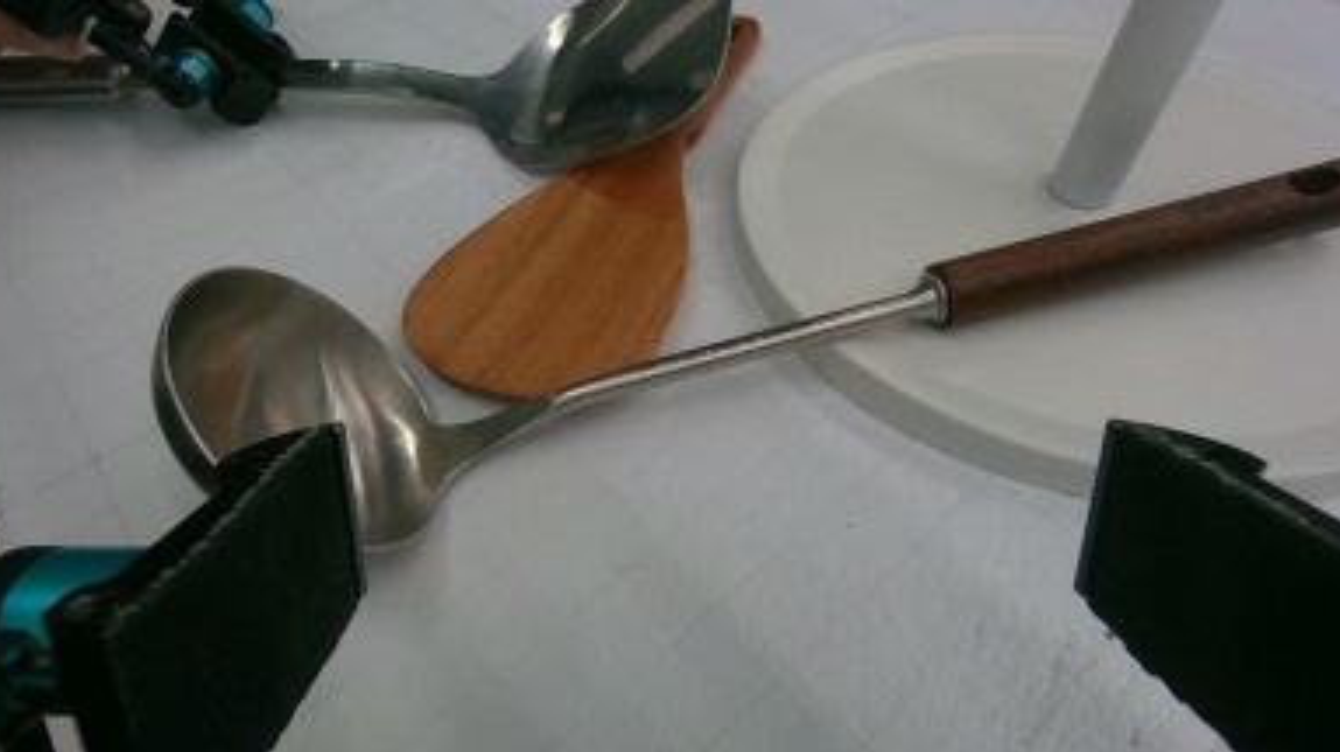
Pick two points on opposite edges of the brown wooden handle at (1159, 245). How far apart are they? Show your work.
Physical size ≈ 1.4 cm
Endpoints: (1150, 211), (1164, 265)
Size in the image = sqrt((1164 - 1150)^2 + (265 - 211)^2) = 56 px
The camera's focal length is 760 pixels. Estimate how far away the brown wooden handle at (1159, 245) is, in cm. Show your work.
Distance = focal length * physical size / size in the image = 760 * 1.4 / 56 = 19.0 cm
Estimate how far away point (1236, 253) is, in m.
0.207
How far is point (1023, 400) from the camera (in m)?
0.181
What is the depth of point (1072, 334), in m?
0.193
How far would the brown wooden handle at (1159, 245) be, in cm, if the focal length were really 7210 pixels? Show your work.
Distance = focal length * physical size / size in the image = 7210 * 1.4 / 56 = 180.2 cm
